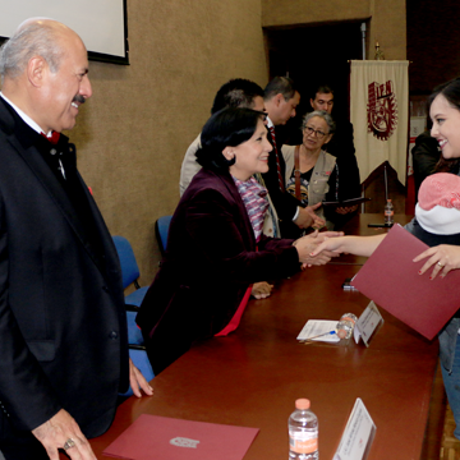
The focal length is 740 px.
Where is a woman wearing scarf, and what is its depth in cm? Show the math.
Position in the image: (219, 242)
Opposite edges: (157, 372), (262, 114)
Size in the image = √((262 − 157)² + (372 − 114)²) = 279 px
Real size ≈ 81.3 cm
Distance from the camera = focal length × real size ÷ size in the image = 740 × 81.3 ÷ 279 = 215.6 cm
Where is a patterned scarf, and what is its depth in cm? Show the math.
Position in the image: (253, 202)
Opposite edges: (248, 179), (258, 239)
Size in the image = √((258 − 248)² + (239 − 179)²) = 61 px
Real size ≈ 20.6 cm
Distance from the camera = focal length × real size ÷ size in the image = 740 × 20.6 ÷ 61 = 249.9 cm
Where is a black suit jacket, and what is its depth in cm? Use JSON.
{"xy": [26, 276], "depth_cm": 149.8}
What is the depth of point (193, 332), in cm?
214.1
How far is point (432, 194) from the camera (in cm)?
184.1
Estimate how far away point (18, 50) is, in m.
1.61
